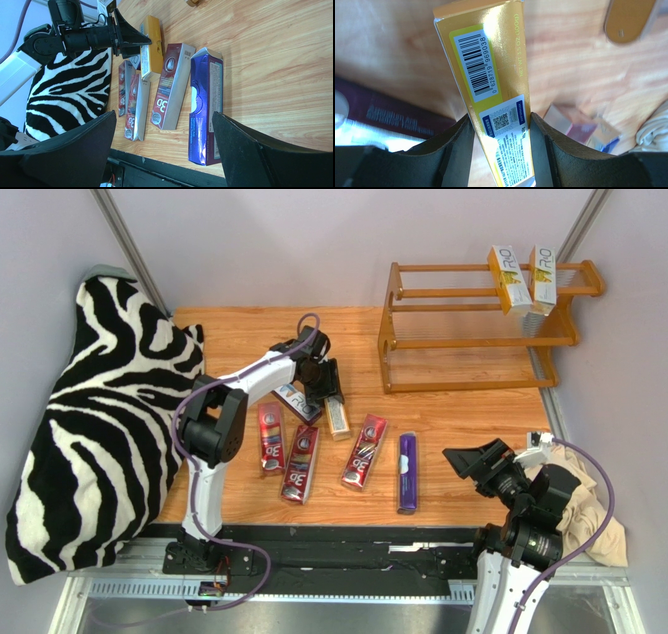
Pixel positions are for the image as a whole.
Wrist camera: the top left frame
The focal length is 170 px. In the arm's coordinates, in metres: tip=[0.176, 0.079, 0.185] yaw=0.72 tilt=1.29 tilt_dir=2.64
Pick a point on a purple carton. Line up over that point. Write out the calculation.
Purple carton: at (205, 109)
Going straight down, the gripper lands at: (253, 120)
Gap right in the image ≈ -0.055 m
Gap up in the image ≈ 0.021 m
Image right, in the arm's axes = (cos(yaw), sin(yaw)) = (cos(0.72), sin(0.72)) = (0.752, 0.659)
Image up, in the arm's axes = (-sin(yaw), cos(yaw)) = (-0.659, 0.752)
Move = gap right × image right + gap up × image up = -0.055 × (0.752, 0.659) + 0.021 × (-0.659, 0.752) = (-0.055, -0.020) m
Goal = tip + move = (0.176, 0.079) + (-0.055, -0.020) = (0.121, 0.059) m
Distance to move = √((-0.055)² + (-0.020)²) = 0.059 m
Lined up before moving (within 0.02 m)? 0.059 ≥ 0.02, so no
